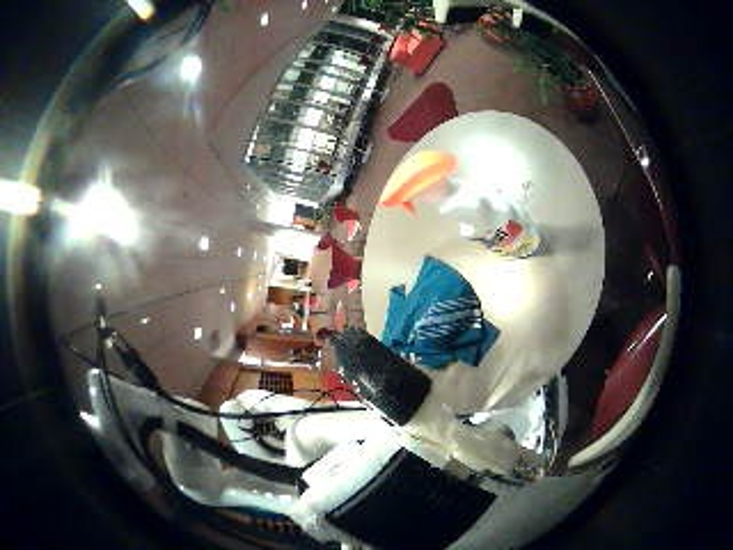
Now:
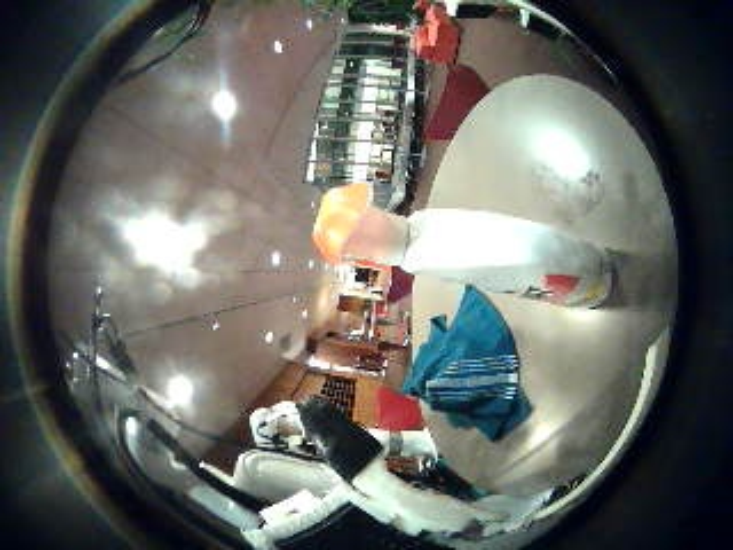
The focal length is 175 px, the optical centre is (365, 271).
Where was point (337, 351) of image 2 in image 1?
[269, 346]
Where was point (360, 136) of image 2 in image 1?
[306, 122]
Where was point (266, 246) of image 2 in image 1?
[198, 229]
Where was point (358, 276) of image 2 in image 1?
[287, 266]
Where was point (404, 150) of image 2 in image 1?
[348, 143]
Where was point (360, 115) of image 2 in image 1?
[312, 102]
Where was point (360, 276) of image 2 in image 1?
[289, 266]
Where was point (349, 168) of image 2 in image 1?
[288, 153]
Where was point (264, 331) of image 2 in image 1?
[192, 327]
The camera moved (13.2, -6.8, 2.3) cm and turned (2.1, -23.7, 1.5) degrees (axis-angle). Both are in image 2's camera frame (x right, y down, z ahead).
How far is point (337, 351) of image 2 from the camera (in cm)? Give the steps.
In image 1: (269, 346)
Lens distortion: too large to triangulate
Estimated depth ≈ 484.1 cm
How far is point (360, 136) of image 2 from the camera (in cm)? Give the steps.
In image 1: (306, 122)
Lens distortion: too large to triangulate
Estimated depth ≈ 430.2 cm
